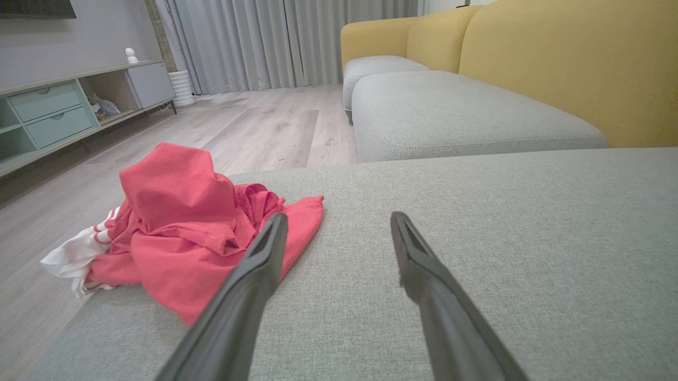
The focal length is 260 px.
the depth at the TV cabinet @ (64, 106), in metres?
The TV cabinet @ (64, 106) sits about 1.48 metres away.
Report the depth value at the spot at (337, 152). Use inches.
Around 58 inches.
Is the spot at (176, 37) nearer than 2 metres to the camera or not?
No.
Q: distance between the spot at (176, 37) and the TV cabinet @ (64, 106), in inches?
Approximately 88 inches.
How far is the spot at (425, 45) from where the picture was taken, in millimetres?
Looks like 1928 millimetres.
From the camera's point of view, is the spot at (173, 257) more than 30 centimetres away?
No.
